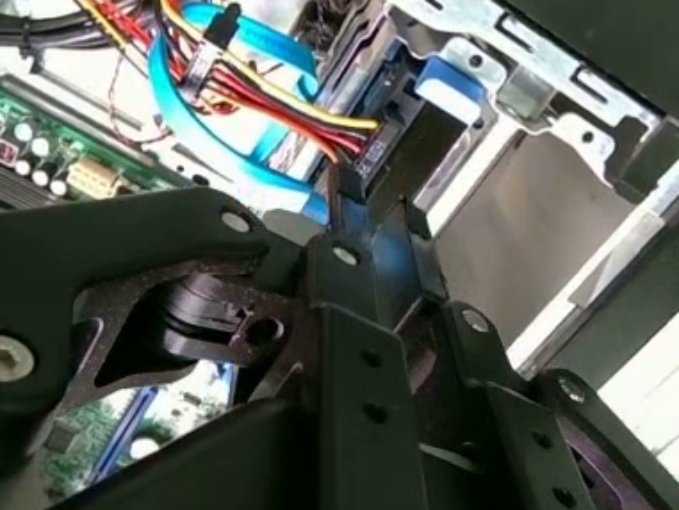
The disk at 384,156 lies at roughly 189 millimetres from the camera.
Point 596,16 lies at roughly 153 millimetres from the camera.
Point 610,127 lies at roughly 179 millimetres from the camera.
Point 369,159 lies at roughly 190 millimetres from the camera.
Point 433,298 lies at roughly 130 millimetres from the camera.
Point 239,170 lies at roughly 175 millimetres from the camera.
